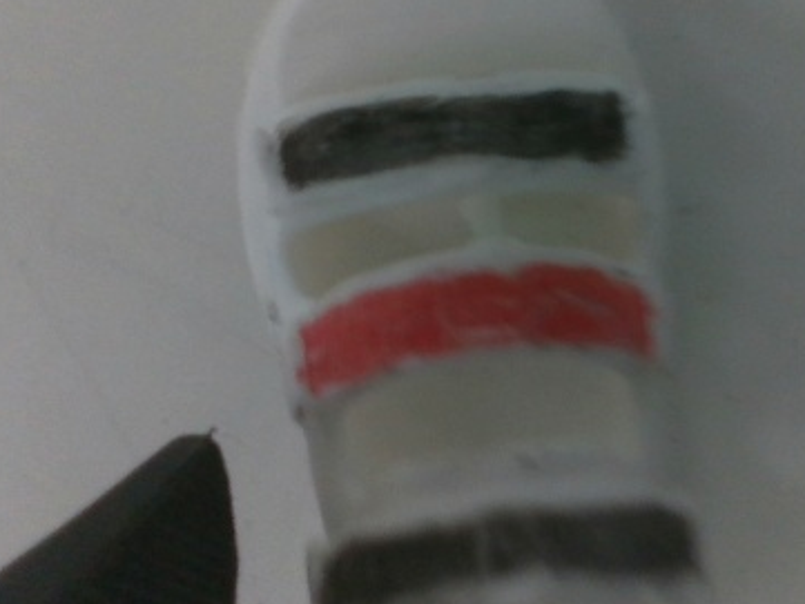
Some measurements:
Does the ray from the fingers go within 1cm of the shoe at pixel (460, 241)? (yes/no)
no
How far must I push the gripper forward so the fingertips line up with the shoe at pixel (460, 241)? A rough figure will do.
Approx. 1cm.
